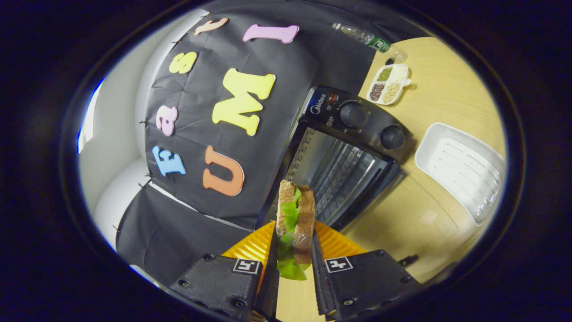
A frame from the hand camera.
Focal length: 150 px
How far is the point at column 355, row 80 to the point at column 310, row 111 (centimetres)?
57.6
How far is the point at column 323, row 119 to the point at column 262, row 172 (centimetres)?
65.7
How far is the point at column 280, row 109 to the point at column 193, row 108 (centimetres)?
52.9
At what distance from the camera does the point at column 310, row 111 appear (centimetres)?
16.7
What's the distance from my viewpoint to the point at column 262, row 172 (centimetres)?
79.0
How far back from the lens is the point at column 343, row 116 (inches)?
6.4
